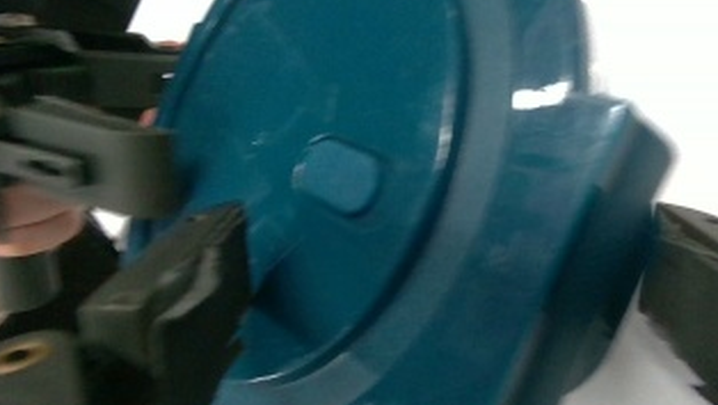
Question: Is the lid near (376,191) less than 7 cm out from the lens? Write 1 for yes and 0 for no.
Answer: 0

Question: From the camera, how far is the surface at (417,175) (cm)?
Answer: The surface at (417,175) sits about 9.9 cm away.

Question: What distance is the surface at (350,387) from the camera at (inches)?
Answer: Somewhere near 3.9 in.

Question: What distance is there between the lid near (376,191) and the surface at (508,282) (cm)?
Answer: Just about 3.5 cm.

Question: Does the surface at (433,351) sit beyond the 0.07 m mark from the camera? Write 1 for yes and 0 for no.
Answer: 1

